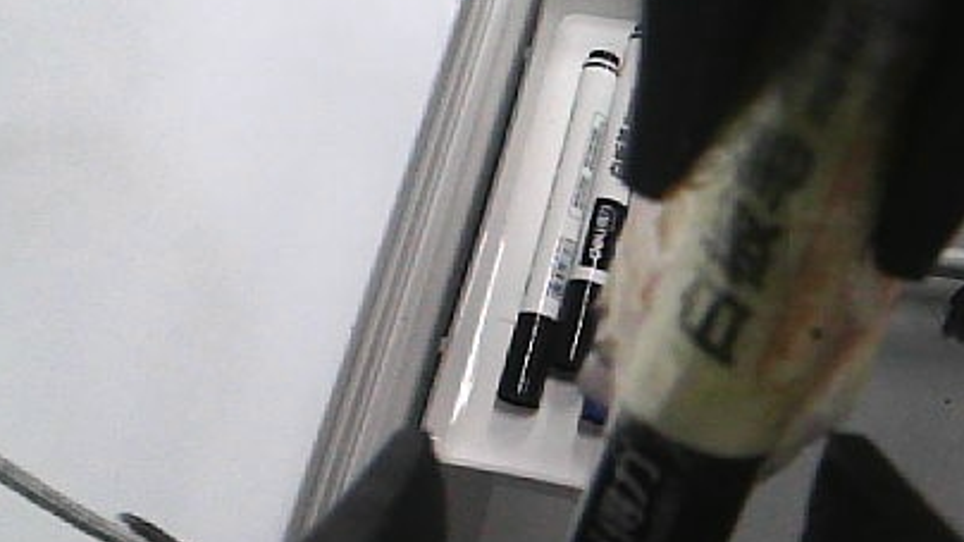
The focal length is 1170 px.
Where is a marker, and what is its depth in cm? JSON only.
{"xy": [530, 354], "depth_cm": 41.4}
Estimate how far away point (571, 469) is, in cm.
39.1
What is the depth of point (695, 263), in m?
0.10
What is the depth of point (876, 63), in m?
0.09
